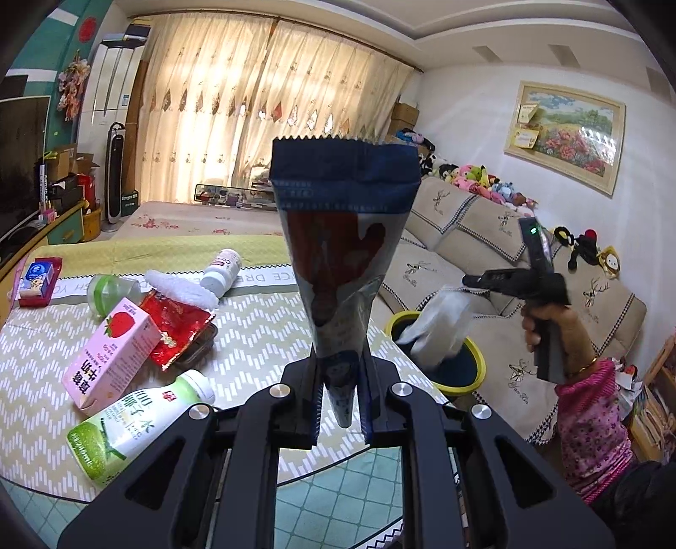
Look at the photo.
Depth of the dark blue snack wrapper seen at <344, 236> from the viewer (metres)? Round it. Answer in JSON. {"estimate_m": 0.05}
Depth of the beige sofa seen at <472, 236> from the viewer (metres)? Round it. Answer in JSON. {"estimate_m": 1.61}
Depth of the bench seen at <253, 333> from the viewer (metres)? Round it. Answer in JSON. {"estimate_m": 0.33}
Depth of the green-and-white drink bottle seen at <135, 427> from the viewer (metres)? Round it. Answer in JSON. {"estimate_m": 0.13}
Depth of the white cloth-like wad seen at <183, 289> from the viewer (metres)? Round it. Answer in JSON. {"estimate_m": 0.25}
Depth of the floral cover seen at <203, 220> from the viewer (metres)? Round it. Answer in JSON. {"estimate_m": 1.91}
